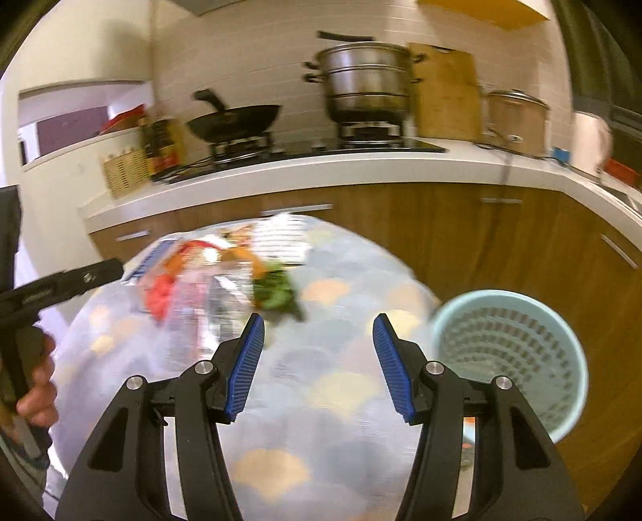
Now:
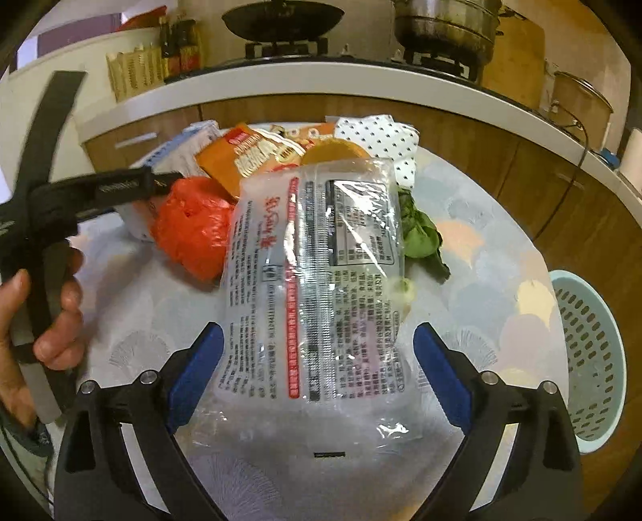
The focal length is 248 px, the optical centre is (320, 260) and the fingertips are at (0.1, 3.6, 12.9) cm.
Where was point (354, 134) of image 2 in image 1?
[259, 233]
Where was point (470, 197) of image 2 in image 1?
[353, 257]
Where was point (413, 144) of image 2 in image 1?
[303, 230]
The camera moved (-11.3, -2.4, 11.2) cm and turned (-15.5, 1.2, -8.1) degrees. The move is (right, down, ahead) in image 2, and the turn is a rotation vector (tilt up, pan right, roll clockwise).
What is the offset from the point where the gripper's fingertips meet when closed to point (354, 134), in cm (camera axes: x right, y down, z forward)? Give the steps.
Match in image 1: (259, 233)
Lens distortion: noticeable, but triangulation still works here
With the camera's turn undone = (259, 233) rotated by (15.5, -1.2, 8.1) degrees = (258, 151)
Shift in x = 258 - 354 = -96 px
Pixels from centre = 258 - 320 = -62 px
Depth = (focal length * move right - pixels from centre * move ahead) / shift = (248 * (-11.3) - (-62) * 11.2) / (-96) = (-2802.4 - (-694.4)) / (-96) = -2108 / (-96) = 22.0 cm
Right of the camera ≈ 3.3 cm
Down from the camera ≈ -12.4 cm
From the fingertips = (right, down, depth) - fingertips = (3.3, -12.4, 22.0) - (0.1, 3.6, 12.9) = (3.2, -16.0, 9.1) cm
Between the fingers? no
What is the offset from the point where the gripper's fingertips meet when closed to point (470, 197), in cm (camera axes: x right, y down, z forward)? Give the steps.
Match in image 1: (353, 257)
Lens distortion: too large to triangulate
Estimated depth ≈ 22.3 cm
Right of the camera ≈ 15.9 cm
Down from the camera ≈ -6.7 cm
From the fingertips = (right, down, depth) - fingertips = (15.9, -6.7, 22.3) - (0.1, 3.6, 12.9) = (15.8, -10.3, 9.4) cm
Between the fingers? no
